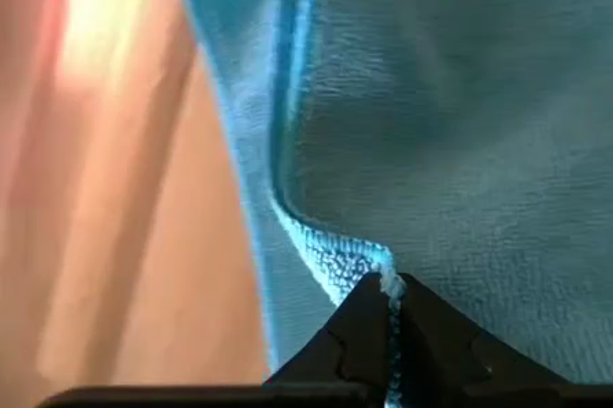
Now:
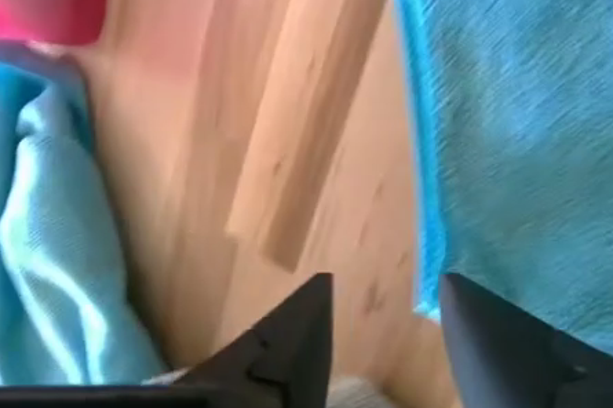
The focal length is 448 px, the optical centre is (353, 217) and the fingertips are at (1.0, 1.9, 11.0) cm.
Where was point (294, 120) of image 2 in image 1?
[99, 255]
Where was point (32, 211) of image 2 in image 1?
out of view
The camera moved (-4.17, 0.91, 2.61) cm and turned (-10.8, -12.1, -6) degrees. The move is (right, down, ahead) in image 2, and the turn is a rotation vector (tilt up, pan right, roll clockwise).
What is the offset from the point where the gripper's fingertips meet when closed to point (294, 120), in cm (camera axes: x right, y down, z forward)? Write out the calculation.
Same point in image 1: (99, 255)
Lens distortion: small
Without the rotation = (99, 255) rotated by (10.8, 12.1, 6) degrees = (213, 151)
Parallax in x = 213 - 294 = -81 px
Pixels from centre = 213 - 353 = -140 px
Depth = (focal length * move right - pixels from centre * move ahead) / parallax = (448 * (-4.17) - (-140) * 2.61) / (-81) = (-1868.16 - (-365.4)) / (-81) = -1502.76 / (-81) = 18.6 cm
Right of the camera = (x - centre x) * depth / focal length = (294 - 353) * 18.6 / 448 = -2.4 cm
Down from the camera = (y - centre y) * depth / focal length = (120 - 217) * 18.6 / 448 = -4.0 cm
From the fingertips = (right, down, depth) - fingertips = (-2.4, -4.0, 18.6) - (1.0, 1.9, 11.0) = (-3.4, -5.9, 7.6) cm
Is that point where the fingertips would close? no
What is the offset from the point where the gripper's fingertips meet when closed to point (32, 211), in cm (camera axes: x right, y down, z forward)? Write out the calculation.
Same point in image 1: out of view, so can't triangulate
Estimated depth ≈ 21.7 cm
Right of the camera ≈ -15.8 cm
Down from the camera ≈ -0.3 cm
From the fingertips = (right, down, depth) - fingertips = (-15.8, -0.3, 21.7) - (1.0, 1.9, 11.0) = (-16.8, -2.2, 10.7) cm
Is that point where the fingertips would close? no
